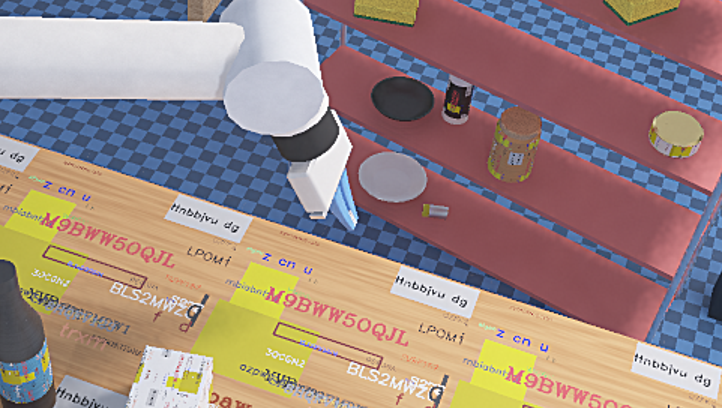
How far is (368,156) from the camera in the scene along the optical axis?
2.56 metres

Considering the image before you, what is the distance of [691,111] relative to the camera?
2073mm

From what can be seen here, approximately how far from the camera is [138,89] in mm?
1181

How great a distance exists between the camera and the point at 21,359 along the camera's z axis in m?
1.23

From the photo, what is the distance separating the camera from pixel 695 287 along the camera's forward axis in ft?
7.89

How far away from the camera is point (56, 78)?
1.15 meters

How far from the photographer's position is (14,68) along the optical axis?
113.1 cm

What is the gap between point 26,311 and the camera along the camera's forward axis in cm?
121.3

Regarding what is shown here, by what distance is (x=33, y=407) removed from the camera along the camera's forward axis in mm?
1302
